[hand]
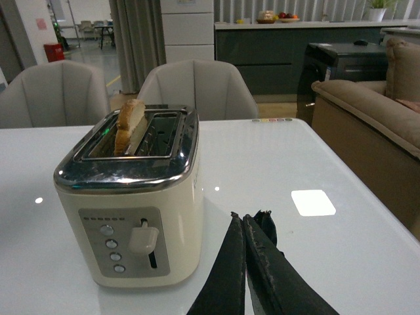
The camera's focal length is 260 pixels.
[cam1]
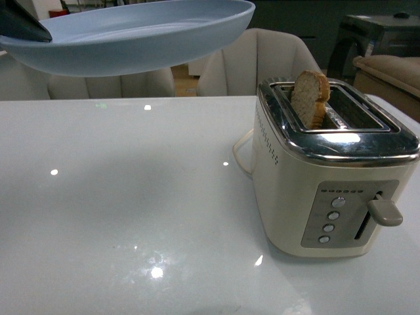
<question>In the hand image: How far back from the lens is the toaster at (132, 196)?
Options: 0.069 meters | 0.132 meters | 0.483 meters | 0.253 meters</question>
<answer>0.253 meters</answer>
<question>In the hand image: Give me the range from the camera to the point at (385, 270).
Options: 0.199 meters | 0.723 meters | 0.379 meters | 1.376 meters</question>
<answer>0.379 meters</answer>
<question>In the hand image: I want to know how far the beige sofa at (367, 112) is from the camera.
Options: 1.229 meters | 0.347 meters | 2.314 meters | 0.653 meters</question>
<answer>1.229 meters</answer>
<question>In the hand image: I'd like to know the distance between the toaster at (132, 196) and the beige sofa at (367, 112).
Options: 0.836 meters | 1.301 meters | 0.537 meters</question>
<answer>1.301 meters</answer>
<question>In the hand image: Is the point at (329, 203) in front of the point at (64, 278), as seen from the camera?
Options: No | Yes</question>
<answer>No</answer>
